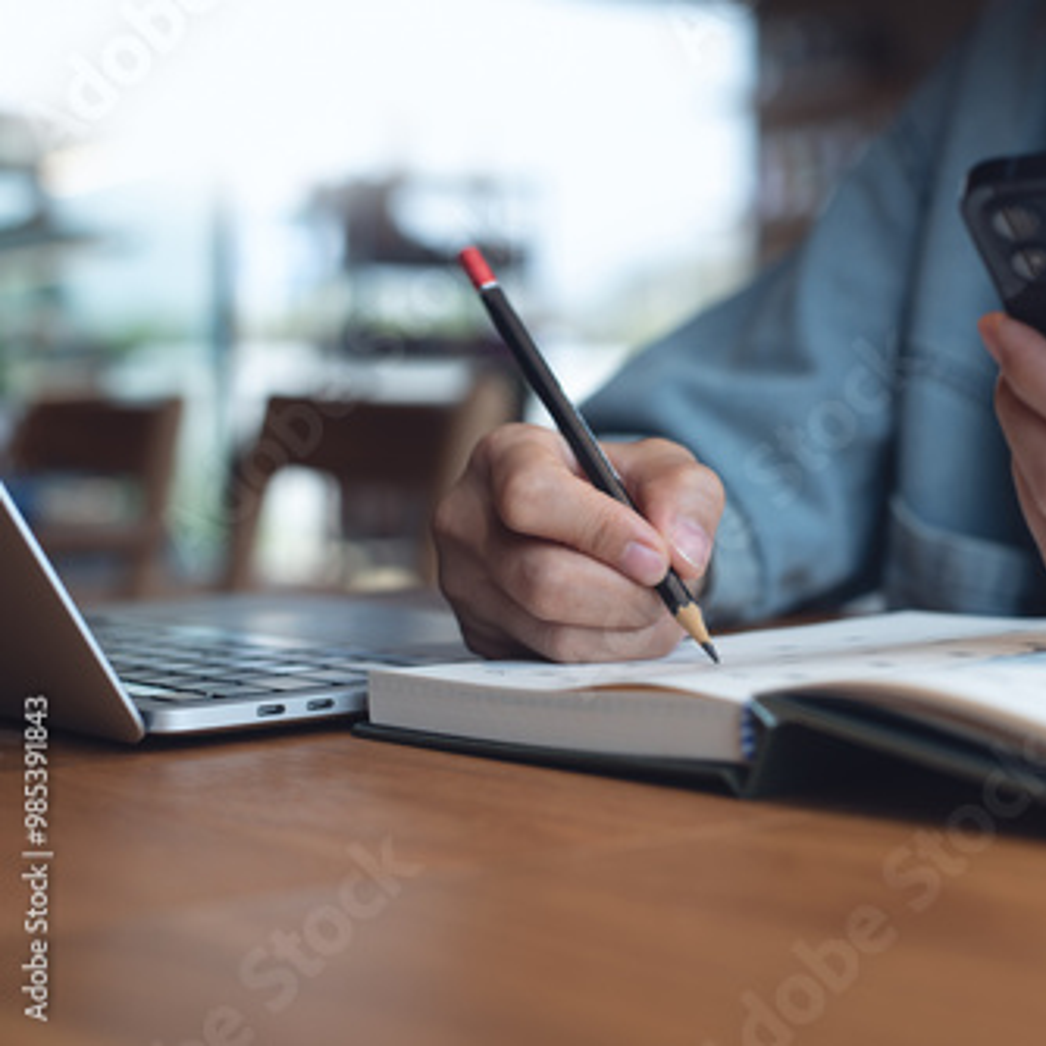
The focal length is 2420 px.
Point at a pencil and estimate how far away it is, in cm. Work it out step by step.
Position in the image: (574, 430)
Opposite edges: (465, 248), (715, 662)
Size in pixels = √((715 - 465)² + (662 - 248)²) = 484 px
Physical size ≈ 14.7 cm
Distance = focal length × physical size / size in pixels = 2420 × 14.7 / 484 = 73.5 cm
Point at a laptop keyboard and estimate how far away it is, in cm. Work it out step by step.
Position in the image: (230, 662)
Opposite edges: (104, 652), (424, 662)
Size in pixels = √((424 - 104)² + (662 - 652)²) = 320 px
Physical size ≈ 9.9 cm
Distance = focal length × physical size / size in pixels = 2420 × 9.9 / 320 = 74.9 cm
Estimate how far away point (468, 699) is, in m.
0.645
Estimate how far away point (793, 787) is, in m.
0.589
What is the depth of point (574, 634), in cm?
71.4
